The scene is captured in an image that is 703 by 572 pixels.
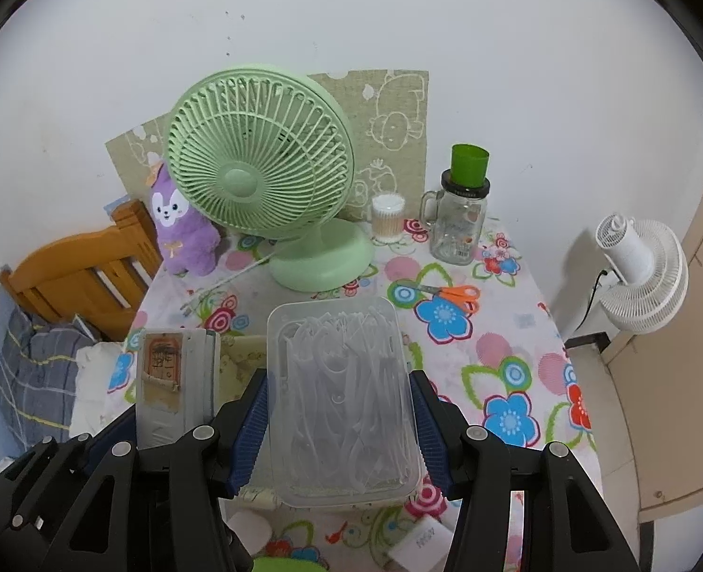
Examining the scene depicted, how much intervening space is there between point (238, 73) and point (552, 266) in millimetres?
822

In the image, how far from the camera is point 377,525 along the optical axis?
0.716 feet

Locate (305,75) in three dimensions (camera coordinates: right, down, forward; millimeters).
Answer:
(-65, -324, 356)

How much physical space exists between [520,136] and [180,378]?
1.957 feet

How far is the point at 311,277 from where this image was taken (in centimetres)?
43.9

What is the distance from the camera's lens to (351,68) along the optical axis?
13.87 inches

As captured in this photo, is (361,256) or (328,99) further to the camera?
(361,256)

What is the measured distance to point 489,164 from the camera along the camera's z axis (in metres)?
0.473

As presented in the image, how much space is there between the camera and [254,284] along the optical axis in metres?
0.462

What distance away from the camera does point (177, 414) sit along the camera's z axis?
4.07 inches

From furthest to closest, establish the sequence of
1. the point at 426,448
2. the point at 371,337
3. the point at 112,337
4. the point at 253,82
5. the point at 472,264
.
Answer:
1. the point at 112,337
2. the point at 472,264
3. the point at 253,82
4. the point at 371,337
5. the point at 426,448

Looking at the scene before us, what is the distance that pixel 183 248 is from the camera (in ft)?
1.459

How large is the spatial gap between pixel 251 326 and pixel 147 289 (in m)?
0.476

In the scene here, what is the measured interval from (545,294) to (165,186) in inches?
39.63

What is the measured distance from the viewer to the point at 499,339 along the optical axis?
0.355m

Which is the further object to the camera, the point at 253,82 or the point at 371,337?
the point at 253,82

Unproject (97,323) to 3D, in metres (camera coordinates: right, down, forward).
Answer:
(-0.868, 0.114, 0.709)

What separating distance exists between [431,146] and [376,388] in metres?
0.463

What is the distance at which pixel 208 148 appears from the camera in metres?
0.233

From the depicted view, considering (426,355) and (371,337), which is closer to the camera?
(371,337)

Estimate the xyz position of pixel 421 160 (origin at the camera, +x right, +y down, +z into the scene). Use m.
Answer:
(0.124, -0.223, 0.474)

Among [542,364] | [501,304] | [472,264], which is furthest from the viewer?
[472,264]

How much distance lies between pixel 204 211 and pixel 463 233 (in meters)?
0.357
